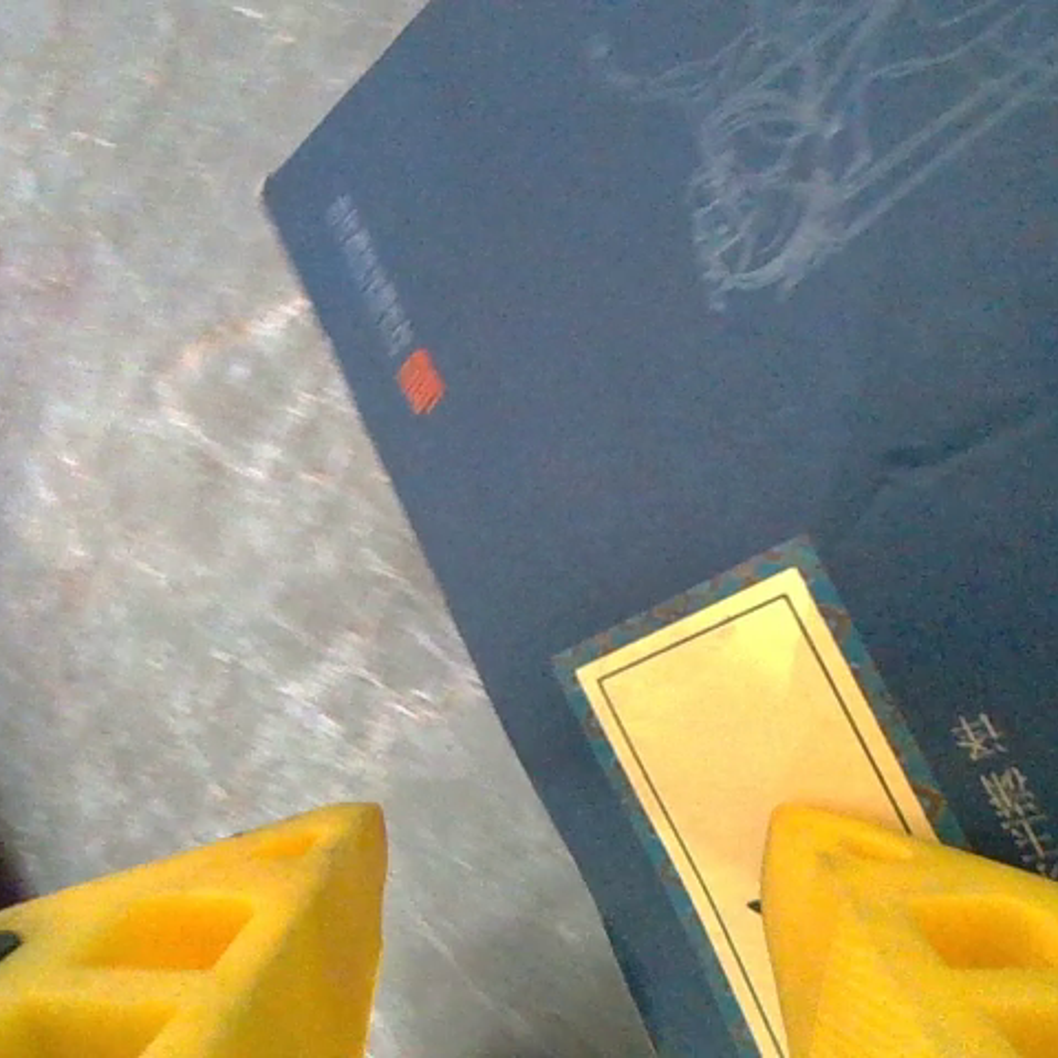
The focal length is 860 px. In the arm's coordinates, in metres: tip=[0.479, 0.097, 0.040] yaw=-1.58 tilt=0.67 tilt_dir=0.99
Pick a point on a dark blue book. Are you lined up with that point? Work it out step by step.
Dark blue book: pixel (856, 331)
Spot straight below the gripper: (660, 787)
Offset right in the picture ≈ 0.021 m
Offset up in the picture ≈ 0.055 m
Picture right, in the arm's axes = (cos(yaw), sin(yaw)) = (cos(-1.58), sin(-1.58)) = (-0.009, -1.000)
Picture up, in the arm's axes = (-sin(yaw), cos(yaw)) = (1.000, -0.009)
Move = offset right × picture right + offset up × picture up = 0.021 × (-0.009, -1.000) + 0.055 × (1.000, -0.009) = (0.055, -0.021) m
Goal = tip + move = (0.479, 0.097) + (0.055, -0.021) = (0.534, 0.076) m
Distance to move = √(0.055² + (-0.021)²) = 0.059 m
Lined up (within 0.02 m)? 0.059 ≥ 0.02, so no
